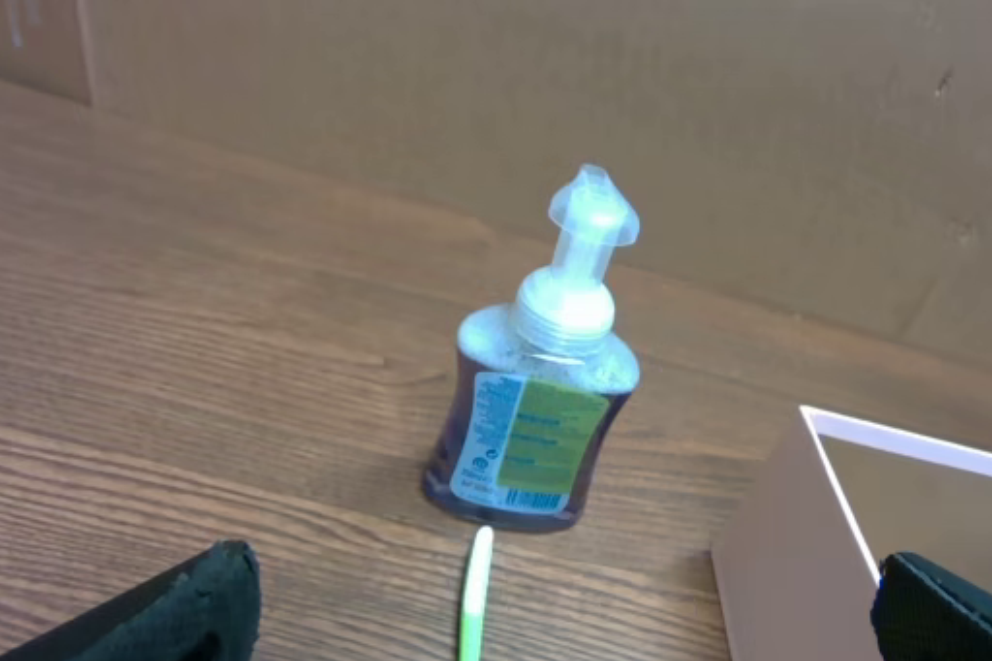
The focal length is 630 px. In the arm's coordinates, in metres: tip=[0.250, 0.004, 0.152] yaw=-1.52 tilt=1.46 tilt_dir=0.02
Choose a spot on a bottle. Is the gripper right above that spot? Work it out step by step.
Bottle: at (545, 361)
Spot straight below the gripper: below the image
Gap right in the image ~ 0.008 m
Gap up in the image ~ 0.152 m
Image right, in the arm's axes = (cos(yaw), sin(yaw)) = (cos(-1.52), sin(-1.52)) = (0.051, -0.999)
Image up, in the arm's axes = (-sin(yaw), cos(yaw)) = (0.999, 0.051)
Move = gap right * image right + gap up * image up = 0.008 * (0.051, -0.999) + 0.152 * (0.999, 0.051) = (0.152, 0.000) m
Target = tip + move = (0.250, 0.004) + (0.152, 0.000) = (0.402, 0.004) m
Distance to move = sqrt(0.152**2 + 0.000**2) = 0.152 m
Lined up (within 0.02 m)? 0.152 >= 0.02, so no
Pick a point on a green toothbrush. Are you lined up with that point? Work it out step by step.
Green toothbrush: at (481, 551)
Spot straight below the gripper: below the image
Gap right in the image ~ 0.005 m
Gap up in the image ~ 0.128 m
Image right, in the arm's axes = (cos(yaw), sin(yaw)) = (cos(-1.52), sin(-1.52)) = (0.051, -0.999)
Image up, in the arm's axes = (-sin(yaw), cos(yaw)) = (0.999, 0.051)
Move = gap right * image right + gap up * image up = 0.005 * (0.051, -0.999) + 0.128 * (0.999, 0.051) = (0.128, 0.002) m
Target = tip + move = (0.250, 0.004) + (0.128, 0.002) = (0.378, 0.006) m
Distance to move = sqrt(0.128**2 + 0.002**2) = 0.128 m
Lined up (within 0.02 m)? 0.128 >= 0.02, so no
